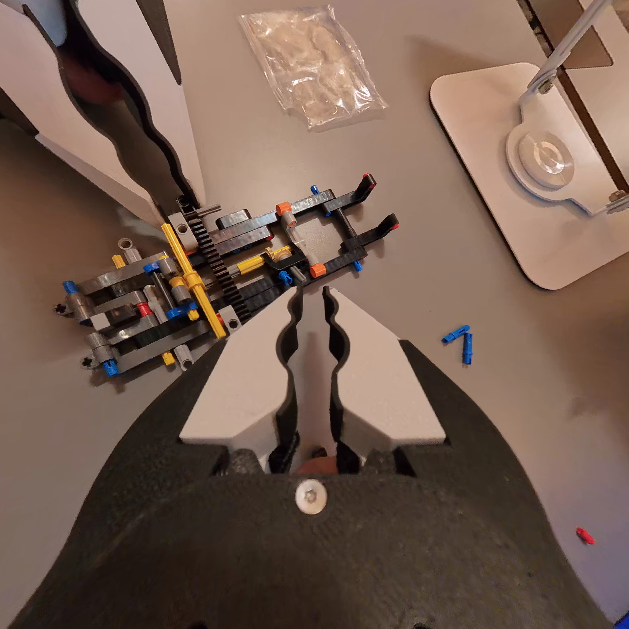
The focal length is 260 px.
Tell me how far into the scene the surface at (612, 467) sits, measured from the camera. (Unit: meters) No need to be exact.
About 0.21 m
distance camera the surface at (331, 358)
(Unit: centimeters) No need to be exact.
About 18 cm
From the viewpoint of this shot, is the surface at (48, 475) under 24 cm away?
Yes
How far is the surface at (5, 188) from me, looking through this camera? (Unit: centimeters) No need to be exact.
About 16 cm
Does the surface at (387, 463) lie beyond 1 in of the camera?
Yes
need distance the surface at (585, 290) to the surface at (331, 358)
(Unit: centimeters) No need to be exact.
About 25 cm
